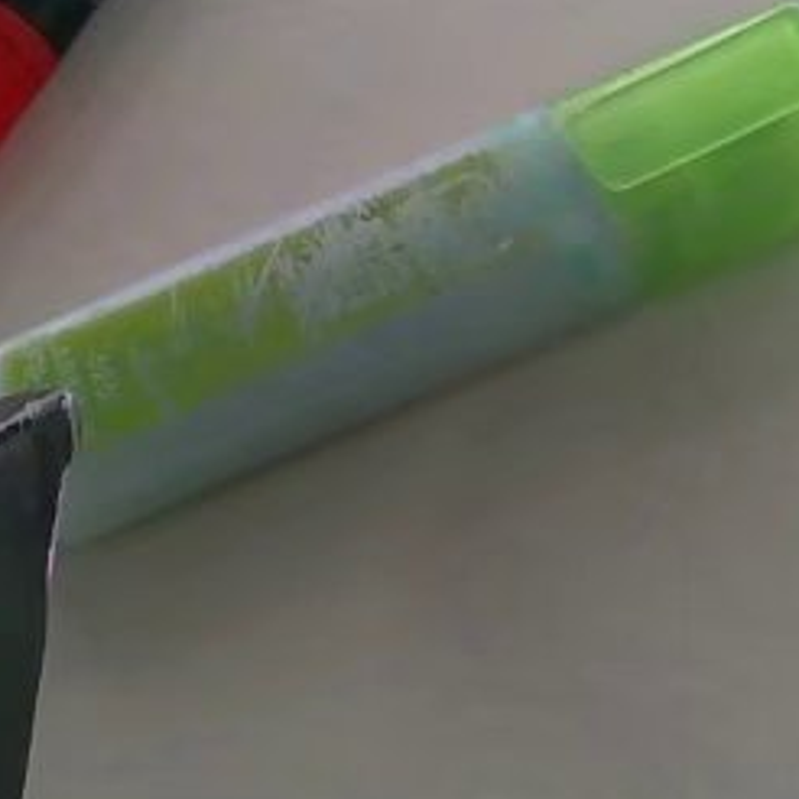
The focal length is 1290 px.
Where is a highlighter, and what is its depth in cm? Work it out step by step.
Location: (664, 173)
Edges: (390, 173), (473, 371)
Size in the image = √((473 − 390)² + (371 − 173)²) = 215 px
Physical size ≈ 2.5 cm
Depth = focal length × physical size / size in the image = 1290 × 2.5 / 215 = 15.0 cm
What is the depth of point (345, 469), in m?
0.143
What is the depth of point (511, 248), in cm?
14.3
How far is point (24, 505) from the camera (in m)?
0.088
